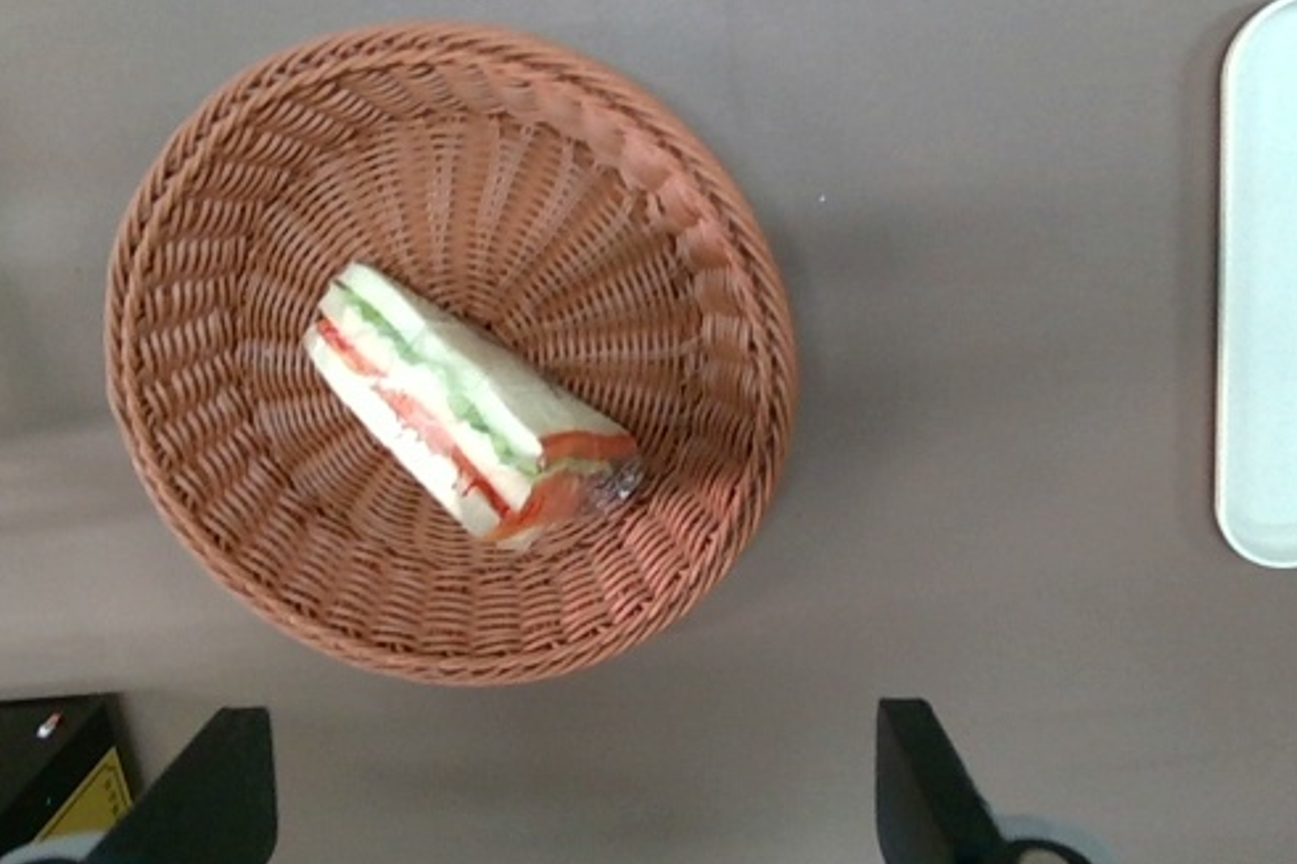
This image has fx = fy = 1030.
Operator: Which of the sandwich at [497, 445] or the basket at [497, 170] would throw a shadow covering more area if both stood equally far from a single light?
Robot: the basket
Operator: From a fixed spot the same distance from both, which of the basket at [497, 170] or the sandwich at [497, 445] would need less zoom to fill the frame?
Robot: the basket
